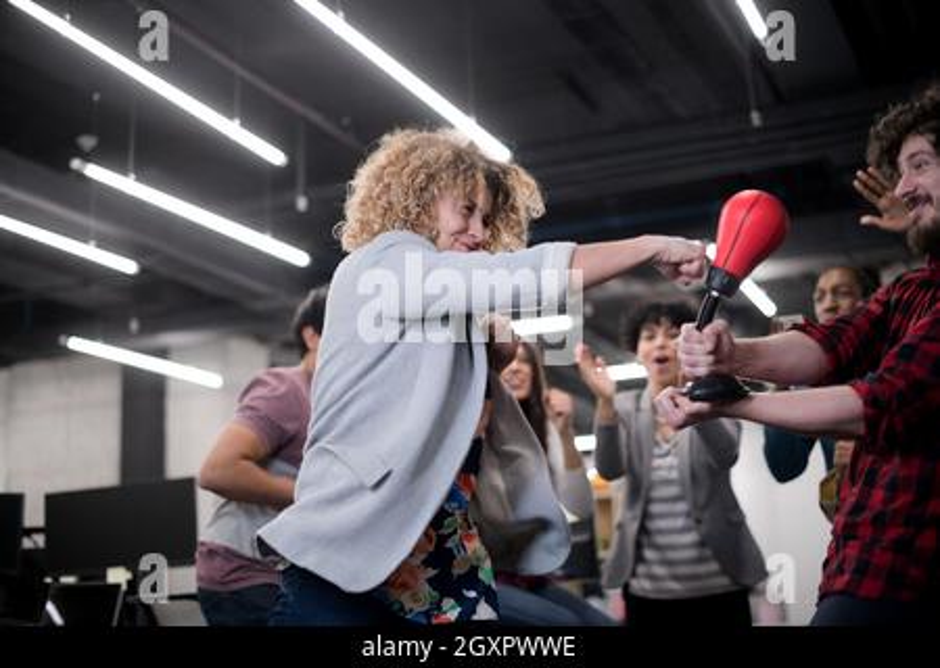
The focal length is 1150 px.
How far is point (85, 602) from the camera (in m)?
4.21
